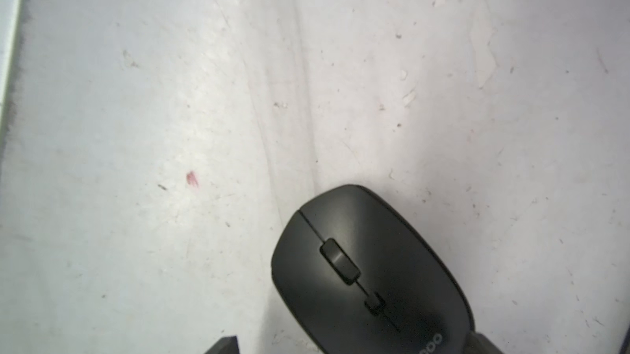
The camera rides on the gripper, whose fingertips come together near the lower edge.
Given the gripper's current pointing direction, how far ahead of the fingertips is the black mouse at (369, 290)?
0.015m
